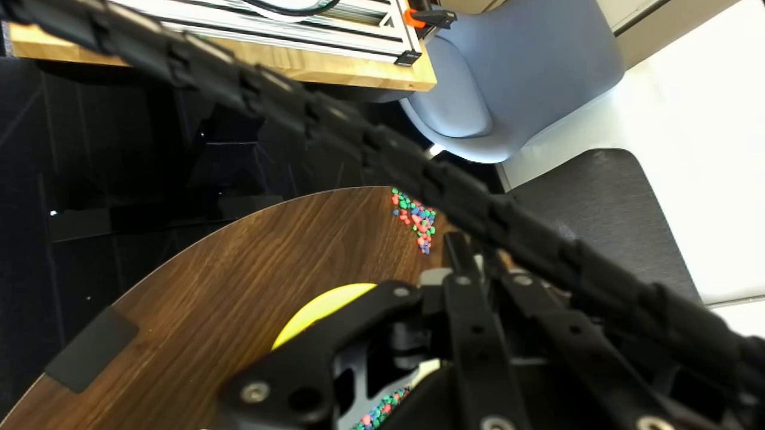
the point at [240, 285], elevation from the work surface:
0.0 inches
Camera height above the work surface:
14.0 inches
